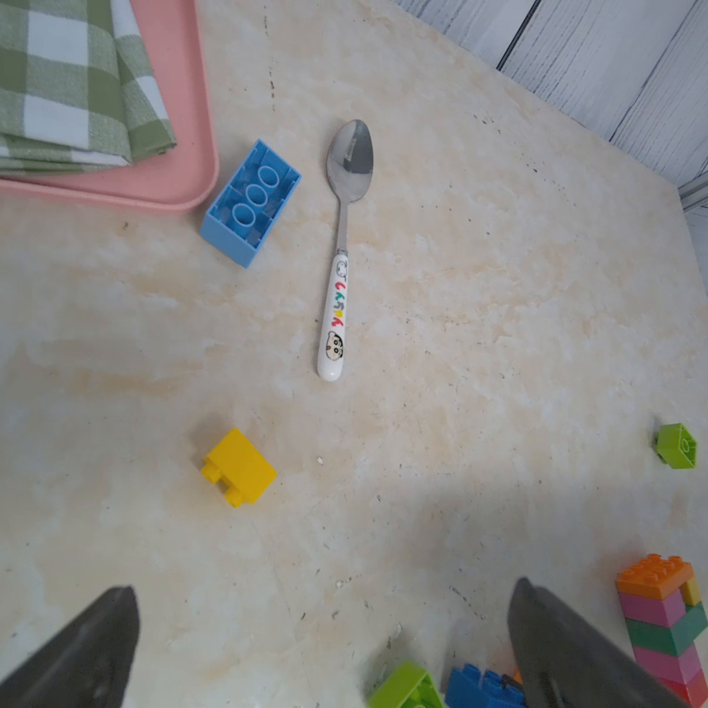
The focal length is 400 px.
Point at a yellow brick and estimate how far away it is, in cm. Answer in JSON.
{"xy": [239, 467], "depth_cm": 19.5}
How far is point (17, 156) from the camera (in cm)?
17.9
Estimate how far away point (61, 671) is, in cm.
6.8
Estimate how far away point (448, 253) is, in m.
0.34
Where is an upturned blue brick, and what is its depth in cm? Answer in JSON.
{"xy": [252, 203], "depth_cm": 22.1}
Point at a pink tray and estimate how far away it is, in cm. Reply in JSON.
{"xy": [115, 191], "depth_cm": 20.7}
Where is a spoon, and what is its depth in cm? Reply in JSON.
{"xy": [340, 257], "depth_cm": 26.5}
